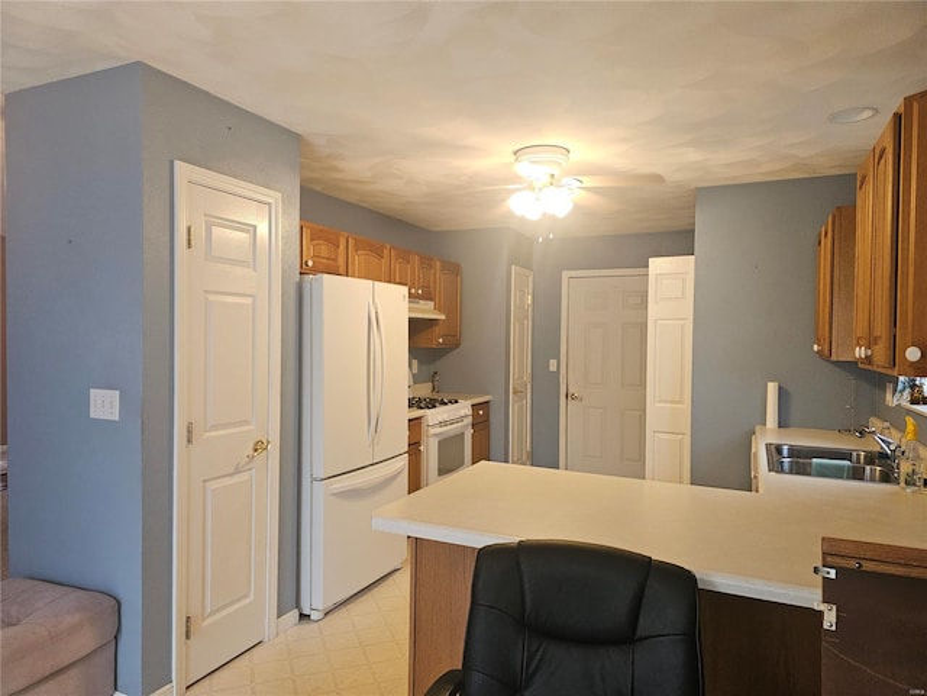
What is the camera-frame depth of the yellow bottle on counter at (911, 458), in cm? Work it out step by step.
Edge pixels: (911, 416), (910, 491)
Real span across the view: about 28.2 cm
Span in pixels = sqrt((911 - 910)^2 + (491 - 416)^2) = 75 px
Focal length: about 630 px
Distance = focal length * real span / span in pixels = 630 * 28.2 / 75 = 236.9 cm
